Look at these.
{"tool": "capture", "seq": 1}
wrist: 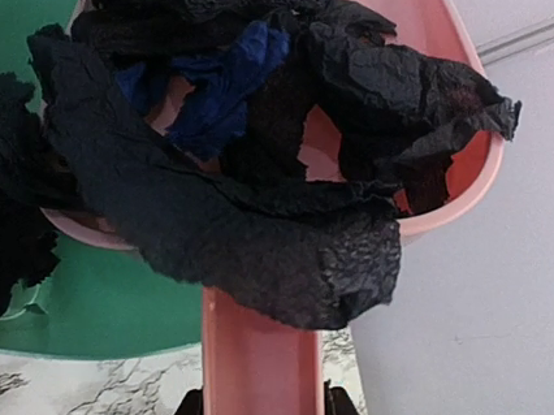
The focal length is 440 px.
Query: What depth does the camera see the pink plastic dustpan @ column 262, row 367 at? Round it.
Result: About 9 centimetres.
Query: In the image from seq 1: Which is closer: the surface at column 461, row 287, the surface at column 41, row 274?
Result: Pretty sure it's the surface at column 41, row 274.
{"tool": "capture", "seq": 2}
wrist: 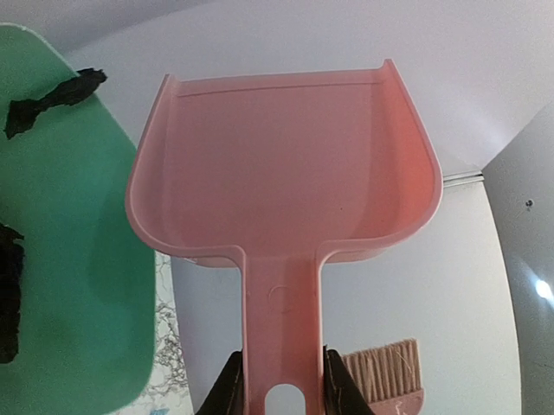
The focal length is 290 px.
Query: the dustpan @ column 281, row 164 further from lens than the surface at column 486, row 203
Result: nope
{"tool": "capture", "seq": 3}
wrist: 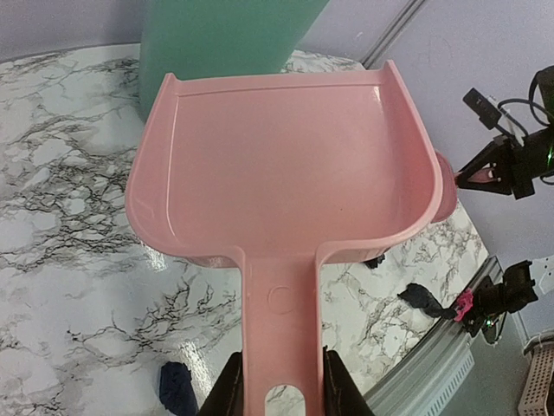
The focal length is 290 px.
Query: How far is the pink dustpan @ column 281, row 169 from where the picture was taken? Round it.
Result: Looks like 14 centimetres.
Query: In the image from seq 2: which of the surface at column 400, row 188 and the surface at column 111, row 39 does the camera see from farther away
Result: Looks like the surface at column 111, row 39.
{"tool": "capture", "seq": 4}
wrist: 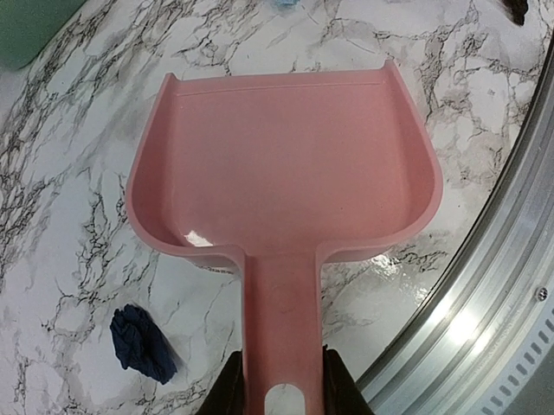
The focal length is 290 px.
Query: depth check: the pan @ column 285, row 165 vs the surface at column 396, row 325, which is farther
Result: The surface at column 396, row 325, it's more distant.
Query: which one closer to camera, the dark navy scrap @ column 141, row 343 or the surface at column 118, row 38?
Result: The dark navy scrap @ column 141, row 343 is closest.
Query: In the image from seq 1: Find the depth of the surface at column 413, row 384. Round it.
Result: About 73 centimetres from the camera.
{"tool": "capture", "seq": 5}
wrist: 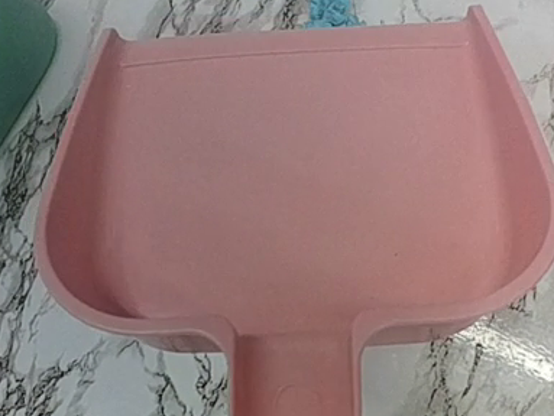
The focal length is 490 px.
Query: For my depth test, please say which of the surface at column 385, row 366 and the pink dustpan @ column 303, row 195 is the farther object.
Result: That's the surface at column 385, row 366.
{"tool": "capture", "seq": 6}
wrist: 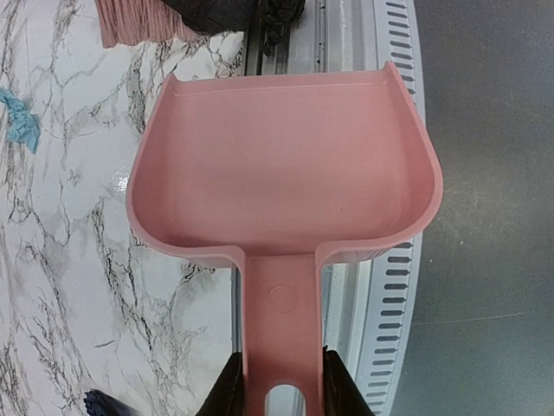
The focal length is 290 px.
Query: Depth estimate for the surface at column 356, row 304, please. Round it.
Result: It's 20 centimetres away.
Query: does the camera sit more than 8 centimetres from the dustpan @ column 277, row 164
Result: yep
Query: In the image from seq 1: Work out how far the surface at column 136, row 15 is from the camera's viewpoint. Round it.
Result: The surface at column 136, row 15 sits about 11 centimetres away.
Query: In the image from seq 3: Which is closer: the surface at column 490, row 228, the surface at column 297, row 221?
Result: I'd say the surface at column 297, row 221.
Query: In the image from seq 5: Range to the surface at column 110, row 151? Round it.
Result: The depth is 16 centimetres.
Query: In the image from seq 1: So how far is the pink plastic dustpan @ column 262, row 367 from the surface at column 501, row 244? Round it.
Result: Around 68 centimetres.
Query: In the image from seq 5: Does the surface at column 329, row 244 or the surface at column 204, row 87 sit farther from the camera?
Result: The surface at column 204, row 87 is more distant.
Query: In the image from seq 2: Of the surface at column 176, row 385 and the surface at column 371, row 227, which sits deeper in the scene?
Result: The surface at column 176, row 385 is further away.
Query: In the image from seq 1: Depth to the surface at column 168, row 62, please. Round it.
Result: Roughly 11 centimetres from the viewpoint.
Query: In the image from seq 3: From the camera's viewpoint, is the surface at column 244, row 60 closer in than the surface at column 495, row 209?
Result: yep
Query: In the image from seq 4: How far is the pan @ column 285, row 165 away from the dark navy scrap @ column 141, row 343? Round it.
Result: Roughly 15 centimetres in a straight line.
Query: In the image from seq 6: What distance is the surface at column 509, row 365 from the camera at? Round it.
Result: It's about 20 centimetres away.
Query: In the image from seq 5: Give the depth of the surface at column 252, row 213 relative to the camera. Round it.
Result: Roughly 14 centimetres from the viewpoint.
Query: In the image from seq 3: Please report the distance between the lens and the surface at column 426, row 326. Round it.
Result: About 44 centimetres.
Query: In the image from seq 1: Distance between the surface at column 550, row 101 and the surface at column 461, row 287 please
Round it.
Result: Roughly 34 centimetres.
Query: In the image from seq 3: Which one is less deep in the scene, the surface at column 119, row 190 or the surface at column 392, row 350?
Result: It's the surface at column 119, row 190.
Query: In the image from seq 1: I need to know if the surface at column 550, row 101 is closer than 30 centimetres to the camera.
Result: nope
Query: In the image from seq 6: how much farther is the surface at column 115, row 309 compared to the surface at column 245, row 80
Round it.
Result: 4 centimetres behind.
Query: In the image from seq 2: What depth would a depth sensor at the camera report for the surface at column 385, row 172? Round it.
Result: Its depth is about 14 centimetres.
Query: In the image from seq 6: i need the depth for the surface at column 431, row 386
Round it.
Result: 20 centimetres or so.
